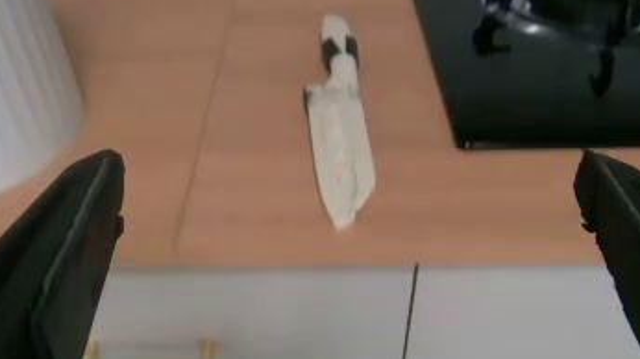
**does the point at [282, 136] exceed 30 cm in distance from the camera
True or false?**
True.

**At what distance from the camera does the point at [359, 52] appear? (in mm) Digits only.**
576

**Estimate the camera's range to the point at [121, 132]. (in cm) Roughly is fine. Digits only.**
48

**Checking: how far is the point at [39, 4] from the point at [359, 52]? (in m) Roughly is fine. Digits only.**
0.29

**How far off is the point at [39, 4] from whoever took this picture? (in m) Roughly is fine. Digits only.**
0.41

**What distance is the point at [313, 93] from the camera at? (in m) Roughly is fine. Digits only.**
0.50

